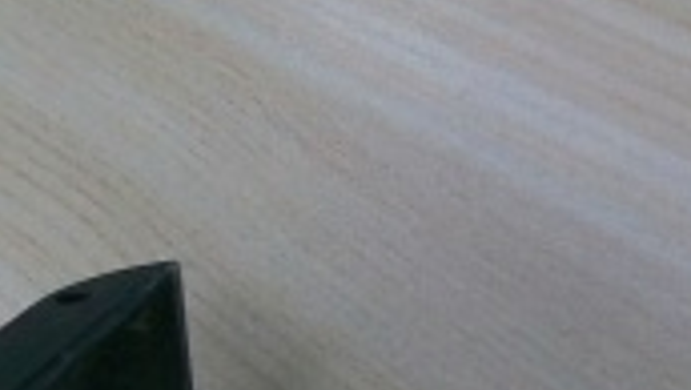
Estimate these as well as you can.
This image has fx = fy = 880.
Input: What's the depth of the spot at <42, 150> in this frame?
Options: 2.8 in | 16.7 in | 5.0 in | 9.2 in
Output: 5.0 in
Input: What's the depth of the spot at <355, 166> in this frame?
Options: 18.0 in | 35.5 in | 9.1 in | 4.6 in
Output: 4.6 in
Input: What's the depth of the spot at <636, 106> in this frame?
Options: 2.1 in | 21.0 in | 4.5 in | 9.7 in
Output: 4.5 in
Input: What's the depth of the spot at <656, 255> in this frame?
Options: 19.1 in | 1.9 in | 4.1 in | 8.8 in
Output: 4.1 in
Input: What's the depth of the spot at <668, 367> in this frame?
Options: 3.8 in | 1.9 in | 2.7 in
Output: 3.8 in
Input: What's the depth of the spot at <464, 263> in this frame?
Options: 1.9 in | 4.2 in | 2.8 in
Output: 4.2 in
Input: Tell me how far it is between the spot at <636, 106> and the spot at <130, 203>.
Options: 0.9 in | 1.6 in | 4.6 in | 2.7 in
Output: 2.7 in
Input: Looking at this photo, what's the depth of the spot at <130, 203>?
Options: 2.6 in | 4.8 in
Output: 4.8 in
